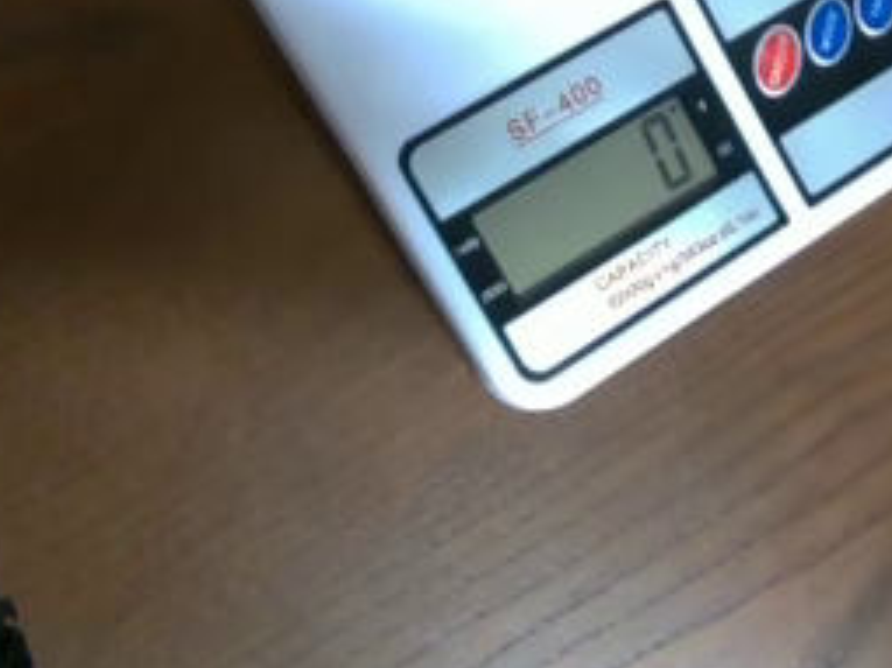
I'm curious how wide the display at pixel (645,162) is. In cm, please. 1.8
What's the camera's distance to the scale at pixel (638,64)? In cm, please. 23.7
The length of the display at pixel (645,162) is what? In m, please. 0.050
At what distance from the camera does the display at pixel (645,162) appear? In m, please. 0.237
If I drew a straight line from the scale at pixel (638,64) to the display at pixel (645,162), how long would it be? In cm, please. 2.0
